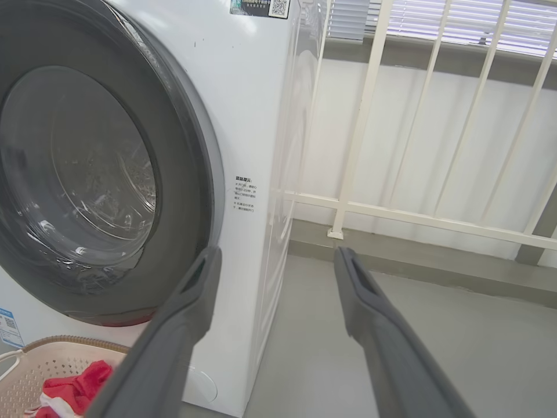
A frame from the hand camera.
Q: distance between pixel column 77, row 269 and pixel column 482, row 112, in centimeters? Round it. 148 cm
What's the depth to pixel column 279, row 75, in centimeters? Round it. 34 cm
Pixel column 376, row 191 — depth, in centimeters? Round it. 139 cm
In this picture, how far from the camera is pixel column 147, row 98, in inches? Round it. 13 in
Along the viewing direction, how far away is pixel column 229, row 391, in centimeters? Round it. 51 cm
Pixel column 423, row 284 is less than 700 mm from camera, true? no
